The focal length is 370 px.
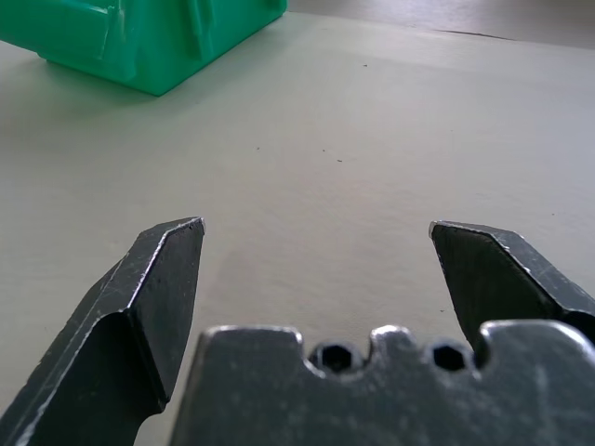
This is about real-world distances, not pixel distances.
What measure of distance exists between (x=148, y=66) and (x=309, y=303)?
147 mm

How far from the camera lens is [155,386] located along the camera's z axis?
0.066 metres

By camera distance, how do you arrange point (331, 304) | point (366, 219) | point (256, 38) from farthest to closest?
1. point (256, 38)
2. point (366, 219)
3. point (331, 304)

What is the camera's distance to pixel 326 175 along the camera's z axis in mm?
162

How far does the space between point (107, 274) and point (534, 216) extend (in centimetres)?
14.6

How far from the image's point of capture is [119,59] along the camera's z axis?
0.166m

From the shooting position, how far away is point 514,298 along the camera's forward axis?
0.223 feet

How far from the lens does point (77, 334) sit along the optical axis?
0.055m

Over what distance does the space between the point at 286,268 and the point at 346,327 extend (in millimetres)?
29

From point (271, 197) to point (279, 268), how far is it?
0.037m

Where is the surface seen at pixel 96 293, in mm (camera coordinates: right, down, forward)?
(-33, 12, 62)

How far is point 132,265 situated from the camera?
0.067 metres

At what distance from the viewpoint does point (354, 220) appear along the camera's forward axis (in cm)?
14.2

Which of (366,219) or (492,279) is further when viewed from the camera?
(366,219)

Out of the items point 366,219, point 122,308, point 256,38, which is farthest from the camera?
point 256,38

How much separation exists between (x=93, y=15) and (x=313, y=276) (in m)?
0.144

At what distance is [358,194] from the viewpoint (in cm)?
15.2

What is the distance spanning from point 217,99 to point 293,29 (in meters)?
0.094

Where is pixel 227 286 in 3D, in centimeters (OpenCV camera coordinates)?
(-2.1, 2.1, 12.2)

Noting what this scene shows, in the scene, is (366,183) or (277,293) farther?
(366,183)

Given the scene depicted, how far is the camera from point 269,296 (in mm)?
119

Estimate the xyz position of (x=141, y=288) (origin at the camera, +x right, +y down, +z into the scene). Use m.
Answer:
(-0.025, 0.011, 0.062)

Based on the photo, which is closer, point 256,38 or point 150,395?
point 150,395
